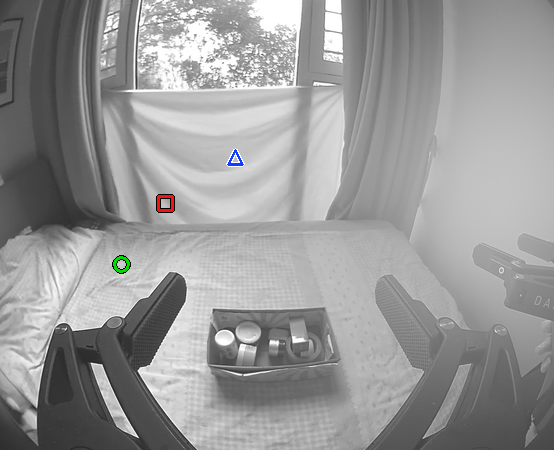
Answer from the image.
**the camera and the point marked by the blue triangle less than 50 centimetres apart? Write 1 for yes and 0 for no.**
0

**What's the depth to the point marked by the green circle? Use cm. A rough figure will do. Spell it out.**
seventy-six centimetres

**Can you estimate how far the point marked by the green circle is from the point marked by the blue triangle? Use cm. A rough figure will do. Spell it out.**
seventy-four centimetres

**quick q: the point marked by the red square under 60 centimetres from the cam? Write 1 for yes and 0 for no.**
0

